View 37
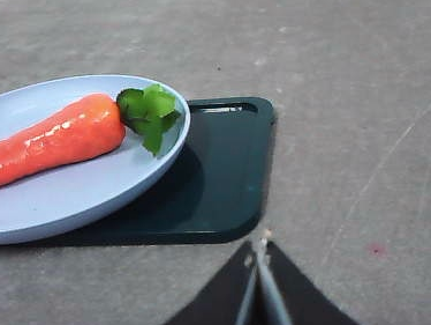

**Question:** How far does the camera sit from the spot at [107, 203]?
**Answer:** 31.0 centimeters.

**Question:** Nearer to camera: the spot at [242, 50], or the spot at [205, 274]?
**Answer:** The spot at [205, 274].

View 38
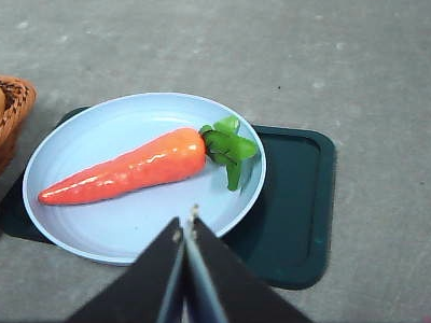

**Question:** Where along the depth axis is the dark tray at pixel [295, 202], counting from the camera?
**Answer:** 40.0 centimeters.

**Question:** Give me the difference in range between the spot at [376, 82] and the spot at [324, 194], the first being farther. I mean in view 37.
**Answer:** 11.4 centimeters.

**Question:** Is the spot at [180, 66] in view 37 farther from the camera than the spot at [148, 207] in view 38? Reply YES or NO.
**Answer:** YES.

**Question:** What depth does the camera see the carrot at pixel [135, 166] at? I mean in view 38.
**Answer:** 39.3 centimeters.

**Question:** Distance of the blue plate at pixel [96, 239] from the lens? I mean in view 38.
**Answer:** 37.3 centimeters.

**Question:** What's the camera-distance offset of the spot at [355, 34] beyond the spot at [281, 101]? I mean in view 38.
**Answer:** 9.1 centimeters.

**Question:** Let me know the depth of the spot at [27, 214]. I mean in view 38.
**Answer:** 40.2 centimeters.

